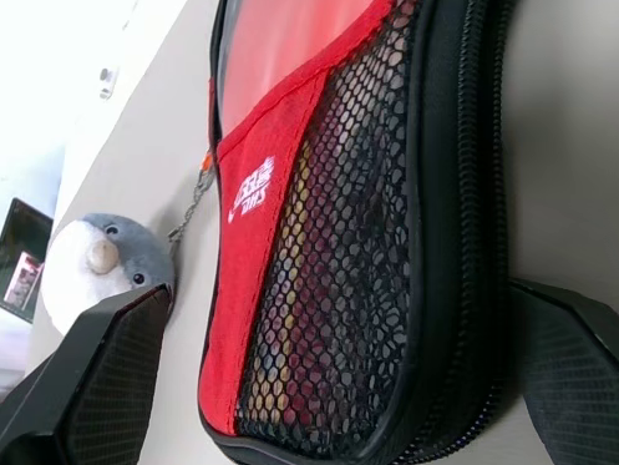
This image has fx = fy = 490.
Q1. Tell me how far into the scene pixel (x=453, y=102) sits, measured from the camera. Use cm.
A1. 9.7

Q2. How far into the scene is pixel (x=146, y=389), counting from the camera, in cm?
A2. 8.5

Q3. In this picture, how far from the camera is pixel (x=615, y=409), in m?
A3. 0.067

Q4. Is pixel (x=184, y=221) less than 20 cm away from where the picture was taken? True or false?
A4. false

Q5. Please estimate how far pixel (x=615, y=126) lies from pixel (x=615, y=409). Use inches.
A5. 2.2

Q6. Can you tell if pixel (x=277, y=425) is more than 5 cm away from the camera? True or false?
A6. true

